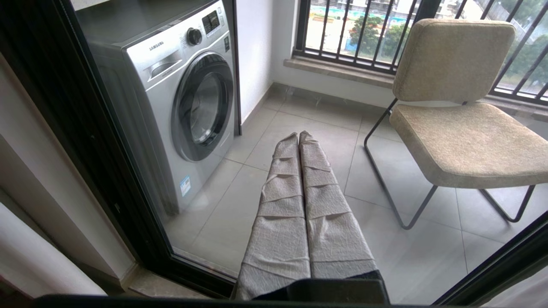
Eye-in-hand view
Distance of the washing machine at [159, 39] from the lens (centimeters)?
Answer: 86.4 centimeters
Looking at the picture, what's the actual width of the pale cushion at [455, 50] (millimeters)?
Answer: 511 millimeters
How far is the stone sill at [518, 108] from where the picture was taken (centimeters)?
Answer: 161.2 centimeters
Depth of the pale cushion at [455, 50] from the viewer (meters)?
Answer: 1.289 meters
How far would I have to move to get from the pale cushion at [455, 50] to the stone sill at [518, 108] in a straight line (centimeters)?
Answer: 70.2 centimeters
